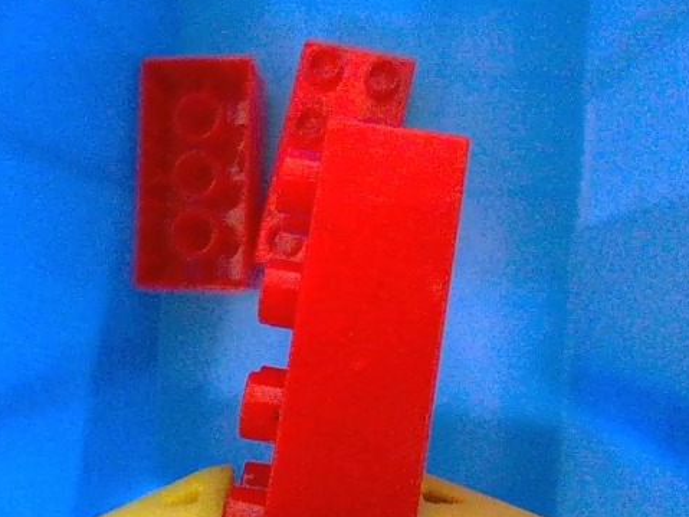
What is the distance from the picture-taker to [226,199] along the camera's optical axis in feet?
0.52

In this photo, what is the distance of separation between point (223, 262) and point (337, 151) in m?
0.09

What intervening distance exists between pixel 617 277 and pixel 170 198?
11.9 cm

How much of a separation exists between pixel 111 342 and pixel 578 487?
0.13 m

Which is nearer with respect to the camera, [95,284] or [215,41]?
[95,284]

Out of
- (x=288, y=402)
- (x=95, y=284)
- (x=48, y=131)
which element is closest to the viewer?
(x=288, y=402)

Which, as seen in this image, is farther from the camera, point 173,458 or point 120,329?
point 173,458

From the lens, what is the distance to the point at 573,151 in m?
0.17

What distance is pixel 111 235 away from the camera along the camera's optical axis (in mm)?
142

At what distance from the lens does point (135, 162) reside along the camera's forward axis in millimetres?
154

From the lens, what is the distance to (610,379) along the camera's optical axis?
14.3cm

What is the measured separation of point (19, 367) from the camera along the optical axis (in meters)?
0.11

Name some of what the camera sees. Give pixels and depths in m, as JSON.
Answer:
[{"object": "red brick", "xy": [357, 362], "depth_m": 0.073}]

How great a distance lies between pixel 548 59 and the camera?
17.4cm

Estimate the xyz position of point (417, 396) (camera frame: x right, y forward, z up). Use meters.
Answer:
(0.009, 0.072, -0.018)

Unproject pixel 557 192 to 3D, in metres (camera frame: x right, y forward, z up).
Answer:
(0.062, 0.172, 0.019)

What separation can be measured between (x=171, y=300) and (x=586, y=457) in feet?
0.42

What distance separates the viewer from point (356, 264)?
7.3 cm
